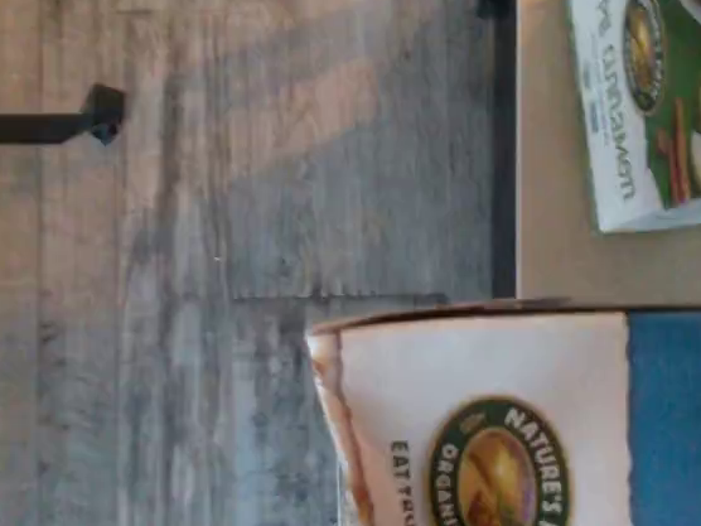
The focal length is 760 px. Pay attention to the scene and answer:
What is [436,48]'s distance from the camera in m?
0.47

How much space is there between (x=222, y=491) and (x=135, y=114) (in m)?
0.23

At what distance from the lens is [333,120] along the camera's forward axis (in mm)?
468

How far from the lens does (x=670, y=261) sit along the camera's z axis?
14.93 inches

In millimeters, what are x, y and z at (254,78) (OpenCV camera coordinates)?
(-59, -113, 471)

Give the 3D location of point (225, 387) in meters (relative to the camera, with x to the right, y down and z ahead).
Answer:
(-0.075, 0.075, 0.453)

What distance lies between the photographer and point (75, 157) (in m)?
0.47

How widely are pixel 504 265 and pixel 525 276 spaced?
38 millimetres

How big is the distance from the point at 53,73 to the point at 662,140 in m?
0.36

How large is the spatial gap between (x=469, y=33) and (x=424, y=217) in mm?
117

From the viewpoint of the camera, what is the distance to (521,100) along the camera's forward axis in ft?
1.27

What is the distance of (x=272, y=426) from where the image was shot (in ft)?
1.48

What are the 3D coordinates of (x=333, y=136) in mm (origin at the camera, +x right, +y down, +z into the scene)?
(-10, -77, 467)

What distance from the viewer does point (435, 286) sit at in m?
0.46

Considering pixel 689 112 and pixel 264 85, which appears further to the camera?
pixel 264 85

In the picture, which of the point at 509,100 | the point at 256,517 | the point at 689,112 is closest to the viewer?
the point at 689,112

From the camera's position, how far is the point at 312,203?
463 mm

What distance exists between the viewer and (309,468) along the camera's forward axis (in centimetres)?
44.9

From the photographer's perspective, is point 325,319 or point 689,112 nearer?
point 689,112

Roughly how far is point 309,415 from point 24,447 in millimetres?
171

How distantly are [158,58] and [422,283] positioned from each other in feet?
0.70

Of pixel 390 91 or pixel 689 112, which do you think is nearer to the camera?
pixel 689 112

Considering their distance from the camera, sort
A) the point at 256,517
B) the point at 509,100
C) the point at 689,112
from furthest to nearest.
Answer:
the point at 256,517 > the point at 509,100 > the point at 689,112
